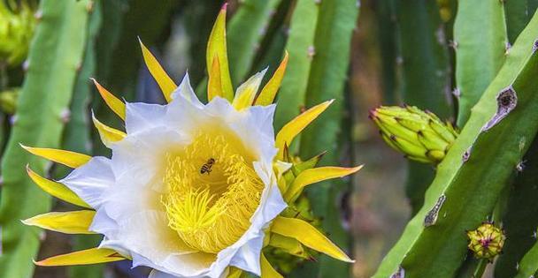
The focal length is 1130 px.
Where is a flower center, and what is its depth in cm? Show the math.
Position in the image: (211, 191)
Opposite edges: (204, 251), (218, 135)
Size in the image = √((218 − 204)² + (251 − 135)²) = 117 px
True size ≈ 8.1 cm
Distance from the camera = focal length × true size ÷ size in the image = 1130 × 8.1 ÷ 117 = 78.2 cm
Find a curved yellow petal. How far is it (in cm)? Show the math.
Position in the image: (220, 54)
Opposite edges: (222, 6), (226, 98)
Size in the image = √((226 − 222)² + (98 − 6)²) = 92 px
True size ≈ 6.3 cm
Distance from the camera = focal length × true size ÷ size in the image = 1130 × 6.3 ÷ 92 = 77.4 cm
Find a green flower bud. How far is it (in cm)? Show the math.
Position in the image: (414, 132)
Opposite edges: (370, 113), (449, 147)
Size in the image = √((449 − 370)² + (147 − 113)²) = 86 px
True size ≈ 6.2 cm
Distance from the camera = focal length × true size ÷ size in the image = 1130 × 6.2 ÷ 86 = 81.5 cm
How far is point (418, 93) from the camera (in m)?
1.046
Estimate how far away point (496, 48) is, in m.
0.829
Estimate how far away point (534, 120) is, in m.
0.766
